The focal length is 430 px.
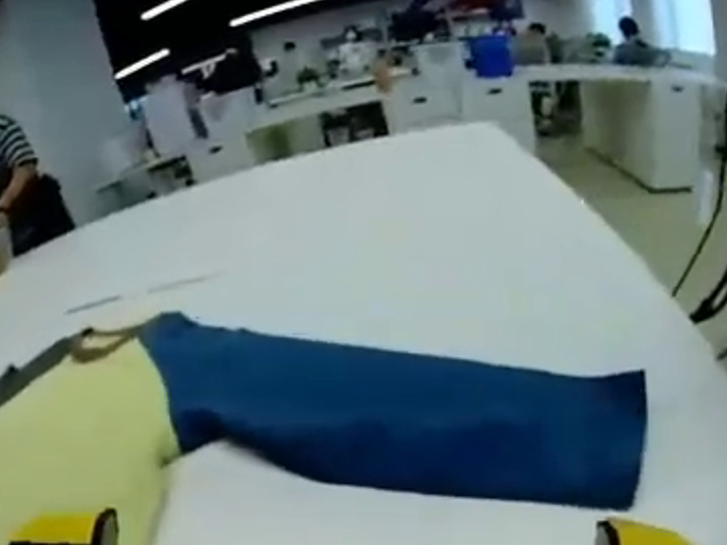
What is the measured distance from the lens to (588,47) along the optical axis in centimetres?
371.6

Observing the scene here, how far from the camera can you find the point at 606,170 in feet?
8.98

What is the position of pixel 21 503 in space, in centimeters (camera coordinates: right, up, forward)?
(-27.1, -17.4, 21.9)

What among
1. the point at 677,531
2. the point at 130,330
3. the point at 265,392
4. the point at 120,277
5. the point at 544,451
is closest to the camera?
the point at 677,531

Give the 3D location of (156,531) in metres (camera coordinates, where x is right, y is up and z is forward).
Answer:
(-0.122, -0.150, 0.196)

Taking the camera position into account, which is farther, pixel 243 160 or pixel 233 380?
pixel 243 160

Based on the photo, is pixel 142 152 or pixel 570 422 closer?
pixel 570 422

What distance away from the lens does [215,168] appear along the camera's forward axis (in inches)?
91.89

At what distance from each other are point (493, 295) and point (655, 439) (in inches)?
7.11

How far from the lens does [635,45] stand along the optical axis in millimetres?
3008

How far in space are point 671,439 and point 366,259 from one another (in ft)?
1.09

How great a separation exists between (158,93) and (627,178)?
10.032ft

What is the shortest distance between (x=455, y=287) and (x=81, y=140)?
3.08 meters

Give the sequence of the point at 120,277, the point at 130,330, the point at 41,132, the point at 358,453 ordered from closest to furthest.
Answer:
the point at 358,453, the point at 130,330, the point at 120,277, the point at 41,132

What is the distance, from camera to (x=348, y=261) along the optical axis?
1.486ft

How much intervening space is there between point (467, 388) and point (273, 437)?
4.85 inches

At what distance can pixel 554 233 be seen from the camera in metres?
0.41

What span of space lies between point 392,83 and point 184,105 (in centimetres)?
119.7

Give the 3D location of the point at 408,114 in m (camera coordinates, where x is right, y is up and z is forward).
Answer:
(0.245, 0.851, 2.174)

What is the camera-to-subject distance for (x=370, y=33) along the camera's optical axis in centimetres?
522.0

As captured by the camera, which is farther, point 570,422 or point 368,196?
point 368,196

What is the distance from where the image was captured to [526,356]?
26.8 cm

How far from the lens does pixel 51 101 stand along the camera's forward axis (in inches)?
85.65
